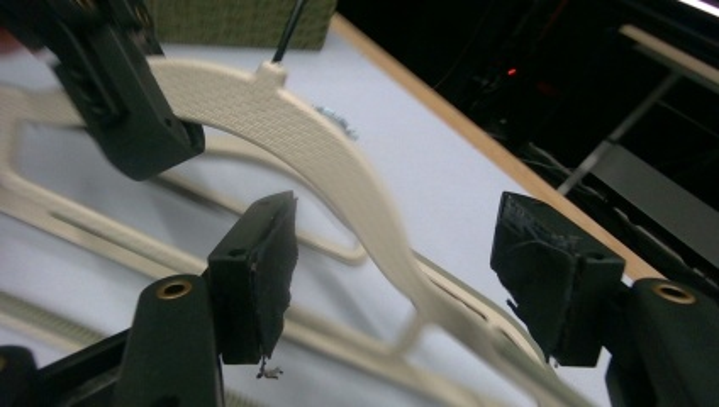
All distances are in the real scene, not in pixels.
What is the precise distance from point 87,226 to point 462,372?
211 millimetres

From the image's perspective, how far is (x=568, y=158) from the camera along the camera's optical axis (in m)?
1.757

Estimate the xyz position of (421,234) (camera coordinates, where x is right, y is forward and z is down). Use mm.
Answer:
(46, 273, 24)

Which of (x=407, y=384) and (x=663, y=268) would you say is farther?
(x=663, y=268)

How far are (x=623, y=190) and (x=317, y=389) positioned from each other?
1656 millimetres

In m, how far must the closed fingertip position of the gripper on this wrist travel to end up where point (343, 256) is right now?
0.122

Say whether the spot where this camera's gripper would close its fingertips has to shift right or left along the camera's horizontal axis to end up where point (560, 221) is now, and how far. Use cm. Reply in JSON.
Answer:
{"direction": "right", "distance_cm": 3.8}

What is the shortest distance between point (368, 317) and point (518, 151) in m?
1.635

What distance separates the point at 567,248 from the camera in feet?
0.246

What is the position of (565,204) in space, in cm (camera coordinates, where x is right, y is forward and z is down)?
(24.0, 42.5, 0.2)

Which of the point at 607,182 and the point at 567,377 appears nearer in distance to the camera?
the point at 567,377

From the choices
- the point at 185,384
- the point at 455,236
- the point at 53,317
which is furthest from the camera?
the point at 455,236

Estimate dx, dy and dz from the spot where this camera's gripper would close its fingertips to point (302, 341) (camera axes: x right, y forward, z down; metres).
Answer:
(-0.037, 0.070, 0.062)

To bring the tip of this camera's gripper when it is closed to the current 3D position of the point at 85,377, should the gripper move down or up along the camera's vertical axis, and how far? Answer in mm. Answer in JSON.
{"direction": "down", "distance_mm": 21}

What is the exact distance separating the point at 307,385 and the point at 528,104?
1920 millimetres

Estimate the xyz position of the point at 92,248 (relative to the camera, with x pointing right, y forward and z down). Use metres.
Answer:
(-0.129, 0.178, 0.022)

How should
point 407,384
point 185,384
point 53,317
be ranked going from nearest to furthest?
point 185,384 → point 53,317 → point 407,384

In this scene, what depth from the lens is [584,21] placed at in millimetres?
1611

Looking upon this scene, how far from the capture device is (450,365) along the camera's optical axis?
20.3cm

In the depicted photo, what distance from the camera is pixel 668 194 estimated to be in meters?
1.336

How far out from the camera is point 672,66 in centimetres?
94.9

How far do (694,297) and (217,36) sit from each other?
390 mm

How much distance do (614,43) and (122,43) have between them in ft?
5.571

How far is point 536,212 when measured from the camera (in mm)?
90

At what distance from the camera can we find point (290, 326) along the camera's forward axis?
0.185 metres

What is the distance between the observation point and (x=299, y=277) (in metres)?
0.210

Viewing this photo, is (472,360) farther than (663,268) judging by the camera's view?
No
